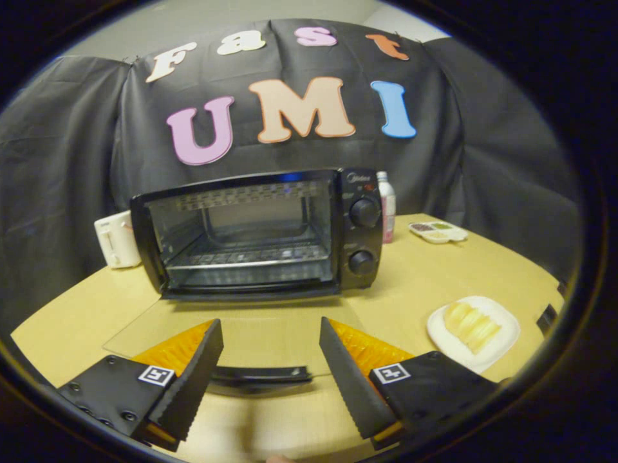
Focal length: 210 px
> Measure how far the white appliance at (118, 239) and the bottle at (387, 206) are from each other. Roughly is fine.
roughly 28 inches
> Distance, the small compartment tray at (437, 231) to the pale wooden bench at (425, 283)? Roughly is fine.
roughly 11 inches
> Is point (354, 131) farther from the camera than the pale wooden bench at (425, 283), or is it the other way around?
point (354, 131)
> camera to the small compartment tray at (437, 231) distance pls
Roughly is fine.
roughly 21 inches
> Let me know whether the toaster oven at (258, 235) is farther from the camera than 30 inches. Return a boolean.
false
